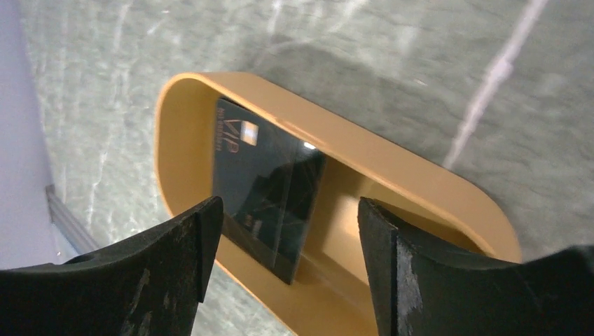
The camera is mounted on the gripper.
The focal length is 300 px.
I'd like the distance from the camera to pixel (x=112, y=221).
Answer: It's about 38.0 centimeters away.
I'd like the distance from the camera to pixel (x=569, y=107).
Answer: It's about 10.2 centimeters away.
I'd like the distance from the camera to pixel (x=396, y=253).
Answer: It's about 9.4 centimeters away.
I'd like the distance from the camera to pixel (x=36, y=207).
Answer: It's about 51.2 centimeters away.
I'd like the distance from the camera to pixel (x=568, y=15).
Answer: It's about 9.6 centimeters away.
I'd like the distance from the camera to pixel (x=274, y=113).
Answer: It's about 12.2 centimeters away.
